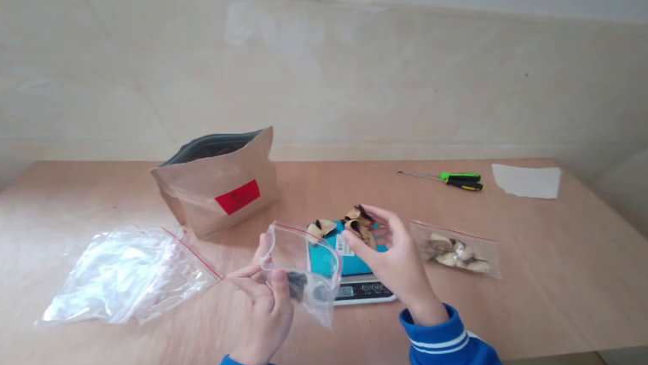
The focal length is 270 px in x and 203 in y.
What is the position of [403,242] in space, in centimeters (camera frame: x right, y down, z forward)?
(8.2, 8.3, 27.2)

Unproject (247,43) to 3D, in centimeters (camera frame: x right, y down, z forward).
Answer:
(-11.3, -27.5, 43.8)

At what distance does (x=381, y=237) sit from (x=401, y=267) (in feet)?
0.262

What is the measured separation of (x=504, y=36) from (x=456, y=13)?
0.328 ft

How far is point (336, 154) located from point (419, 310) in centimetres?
47.7

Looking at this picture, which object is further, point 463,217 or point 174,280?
point 463,217

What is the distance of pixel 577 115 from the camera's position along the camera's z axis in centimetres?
58.3

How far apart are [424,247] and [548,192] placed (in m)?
0.381

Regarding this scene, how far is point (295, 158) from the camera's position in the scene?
0.626 meters

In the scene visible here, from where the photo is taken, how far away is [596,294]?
15.71 inches

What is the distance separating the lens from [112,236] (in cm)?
44.6

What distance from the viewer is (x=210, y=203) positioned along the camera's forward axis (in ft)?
1.285

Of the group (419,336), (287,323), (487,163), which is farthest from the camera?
(487,163)

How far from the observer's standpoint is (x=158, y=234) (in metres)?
0.458

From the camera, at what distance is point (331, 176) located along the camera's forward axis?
62.1 centimetres

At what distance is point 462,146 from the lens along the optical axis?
656mm

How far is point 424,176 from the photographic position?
0.624 metres

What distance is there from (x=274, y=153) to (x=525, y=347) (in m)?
0.612

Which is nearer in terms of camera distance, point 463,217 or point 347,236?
point 347,236

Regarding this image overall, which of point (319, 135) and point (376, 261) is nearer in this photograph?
point (376, 261)

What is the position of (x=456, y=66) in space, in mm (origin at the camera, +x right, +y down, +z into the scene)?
(229, -266, 481)

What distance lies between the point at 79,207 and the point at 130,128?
0.708 ft

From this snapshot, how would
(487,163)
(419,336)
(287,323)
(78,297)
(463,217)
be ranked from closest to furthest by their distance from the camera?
1. (419,336)
2. (287,323)
3. (78,297)
4. (463,217)
5. (487,163)
